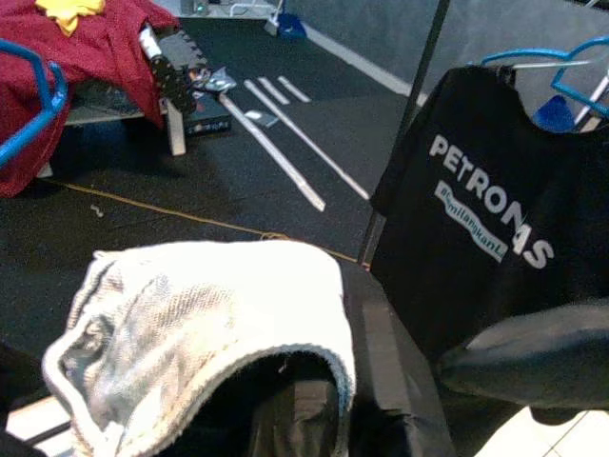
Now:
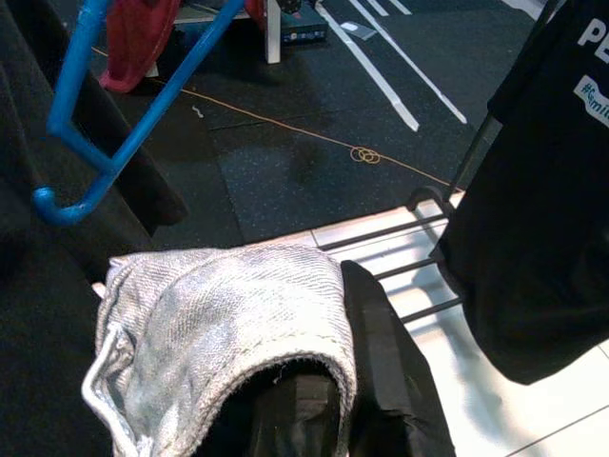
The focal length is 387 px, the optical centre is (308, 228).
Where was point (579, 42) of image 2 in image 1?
[431, 152]
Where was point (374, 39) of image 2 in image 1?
[277, 126]
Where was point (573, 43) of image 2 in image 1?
[426, 153]
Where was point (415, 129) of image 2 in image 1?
[321, 208]
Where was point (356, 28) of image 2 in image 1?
[259, 116]
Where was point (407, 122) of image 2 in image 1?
[314, 203]
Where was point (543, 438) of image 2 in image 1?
out of view
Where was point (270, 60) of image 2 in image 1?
[175, 152]
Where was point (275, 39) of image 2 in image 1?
[178, 132]
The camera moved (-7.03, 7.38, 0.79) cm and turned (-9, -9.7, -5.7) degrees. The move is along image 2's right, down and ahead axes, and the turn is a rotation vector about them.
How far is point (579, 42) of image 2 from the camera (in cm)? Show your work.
Match in image 1: (431, 152)
Lens distortion: small
With the camera's turn undone = (431, 152) rotated by (9, 9.7, 5.7) degrees = (527, 96)
Disparity in y = 96 - 42 = 54 px
Pixels from centre = 96 - 228 = -132 px
Depth = (focal length * move down - pixels from centre * move ahead) / disparity = (387 * 7.38 - (-132) * 0.79) / 54 = (2856.06 - (-104.28)) / 54 = 2960.34 / 54 = 54.8 cm
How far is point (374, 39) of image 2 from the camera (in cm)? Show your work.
Match in image 1: (277, 126)
Lens distortion: small
With the camera's turn undone = (277, 126) rotated by (9, 9.7, 5.7) degrees = (357, 58)
Disparity in y = 58 - 39 = 19 px
Pixels from centre = 58 - 228 = -170 px
Depth = (focal length * move down - pixels from centre * move ahead) / disparity = (387 * 7.38 - (-170) * 0.79) / 19 = (2856.06 - (-134.3)) / 19 = 2990.36 / 19 = 157.4 cm
